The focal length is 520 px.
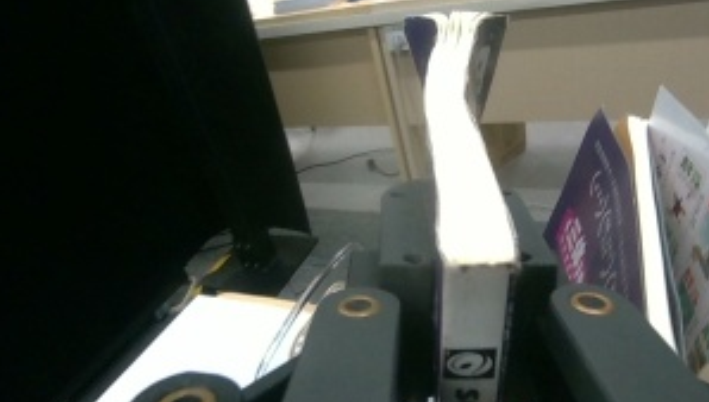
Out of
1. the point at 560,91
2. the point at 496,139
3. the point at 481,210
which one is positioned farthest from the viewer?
the point at 496,139

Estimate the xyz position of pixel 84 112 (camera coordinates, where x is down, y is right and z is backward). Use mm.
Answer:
(-223, -676, -1357)

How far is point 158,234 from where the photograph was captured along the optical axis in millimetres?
1611

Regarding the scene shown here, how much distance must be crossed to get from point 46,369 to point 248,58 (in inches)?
36.51

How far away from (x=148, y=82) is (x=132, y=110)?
0.102 meters

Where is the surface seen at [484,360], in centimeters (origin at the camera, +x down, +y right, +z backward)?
(2.3, 1.9, -7.3)

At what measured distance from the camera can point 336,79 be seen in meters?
1.778

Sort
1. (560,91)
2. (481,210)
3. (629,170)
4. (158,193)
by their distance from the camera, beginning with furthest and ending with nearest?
(158,193), (560,91), (629,170), (481,210)

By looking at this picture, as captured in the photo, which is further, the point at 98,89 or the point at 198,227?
the point at 198,227

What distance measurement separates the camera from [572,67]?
1.399m

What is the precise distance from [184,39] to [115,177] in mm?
417

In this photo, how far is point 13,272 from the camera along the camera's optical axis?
1236 mm

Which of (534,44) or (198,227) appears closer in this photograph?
(534,44)

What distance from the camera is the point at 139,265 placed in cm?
155.7

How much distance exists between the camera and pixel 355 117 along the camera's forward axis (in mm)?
1840

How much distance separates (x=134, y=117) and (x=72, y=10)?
307 mm

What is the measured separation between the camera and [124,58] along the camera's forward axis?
4.717ft

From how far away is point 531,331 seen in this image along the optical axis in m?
0.078

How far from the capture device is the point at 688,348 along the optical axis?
19.9 centimetres

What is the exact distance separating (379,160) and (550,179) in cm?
76.1

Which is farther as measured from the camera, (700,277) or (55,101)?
(55,101)

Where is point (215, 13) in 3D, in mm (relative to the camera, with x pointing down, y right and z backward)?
(-493, -361, -1375)

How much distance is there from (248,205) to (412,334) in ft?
5.419
